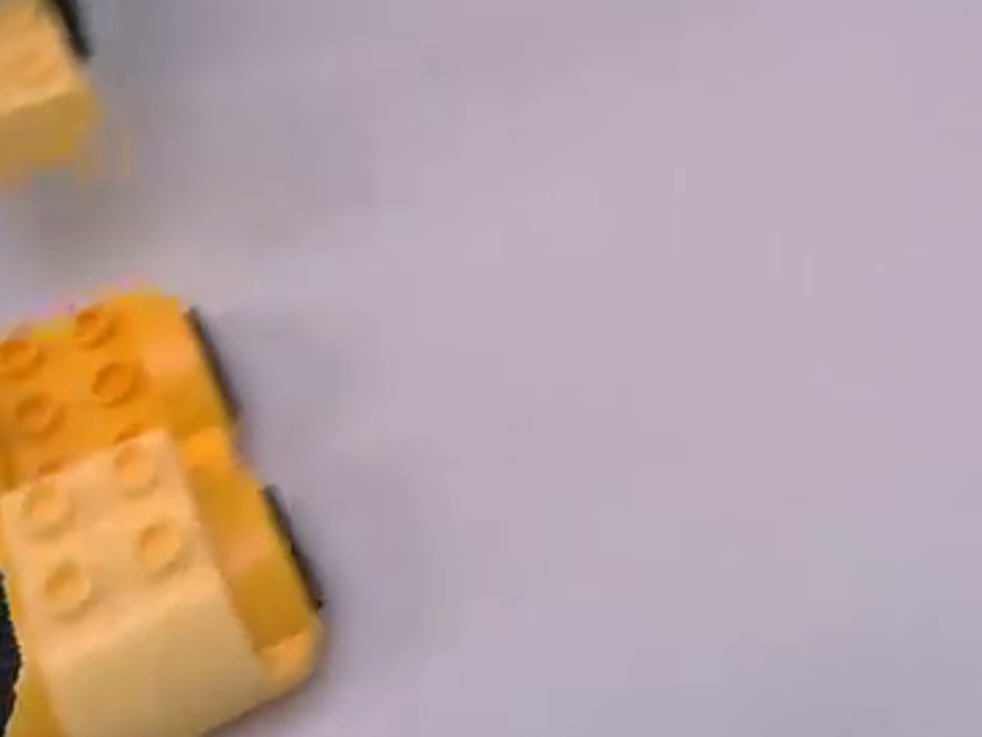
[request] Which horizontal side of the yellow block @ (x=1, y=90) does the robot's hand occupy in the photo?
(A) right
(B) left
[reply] A
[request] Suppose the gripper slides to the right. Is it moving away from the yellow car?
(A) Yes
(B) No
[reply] A
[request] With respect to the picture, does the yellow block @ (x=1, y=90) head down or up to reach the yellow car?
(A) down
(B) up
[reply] A
